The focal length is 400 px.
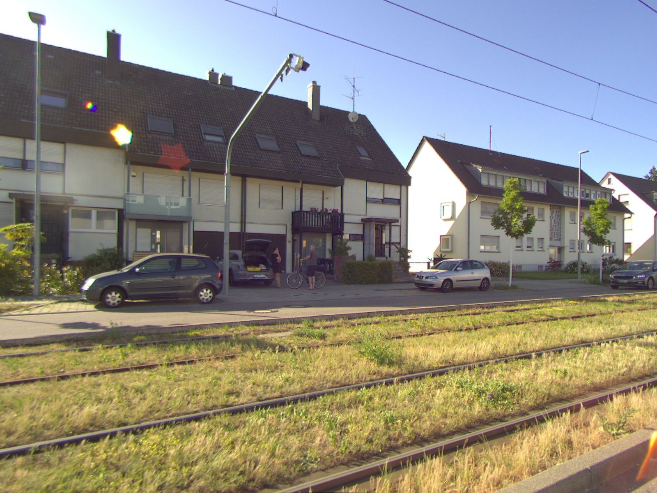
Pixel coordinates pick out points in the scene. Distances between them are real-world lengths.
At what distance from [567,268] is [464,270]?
1981cm

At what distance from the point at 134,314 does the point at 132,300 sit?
3.00 meters

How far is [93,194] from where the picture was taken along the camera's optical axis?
19296 mm

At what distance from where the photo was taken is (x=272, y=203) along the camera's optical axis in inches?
941

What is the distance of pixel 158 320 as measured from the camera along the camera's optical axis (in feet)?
27.9

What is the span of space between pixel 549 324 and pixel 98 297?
11118 millimetres

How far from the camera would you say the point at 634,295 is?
1448 centimetres

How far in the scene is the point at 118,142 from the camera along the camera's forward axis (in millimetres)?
19550

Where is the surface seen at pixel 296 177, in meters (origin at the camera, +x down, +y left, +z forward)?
(-3.95, 1.88, 24.06)

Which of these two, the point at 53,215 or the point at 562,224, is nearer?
the point at 53,215

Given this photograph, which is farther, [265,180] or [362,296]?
[265,180]

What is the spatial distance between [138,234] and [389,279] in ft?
42.2

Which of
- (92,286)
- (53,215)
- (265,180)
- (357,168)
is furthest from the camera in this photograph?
(357,168)

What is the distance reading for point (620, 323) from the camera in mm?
8406

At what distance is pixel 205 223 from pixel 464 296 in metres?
14.0

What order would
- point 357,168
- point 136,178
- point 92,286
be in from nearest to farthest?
point 92,286 → point 136,178 → point 357,168

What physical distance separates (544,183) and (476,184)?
11.1 meters

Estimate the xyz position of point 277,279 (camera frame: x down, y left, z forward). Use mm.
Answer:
(1372, 2213, 17473)

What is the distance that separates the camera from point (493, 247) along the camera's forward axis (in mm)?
33460

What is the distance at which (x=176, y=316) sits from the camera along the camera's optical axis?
352 inches

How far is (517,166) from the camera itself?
39.4m

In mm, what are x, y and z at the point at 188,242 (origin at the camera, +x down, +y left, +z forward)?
(-217, 7348, 21250)

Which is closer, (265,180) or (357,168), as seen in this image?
(265,180)
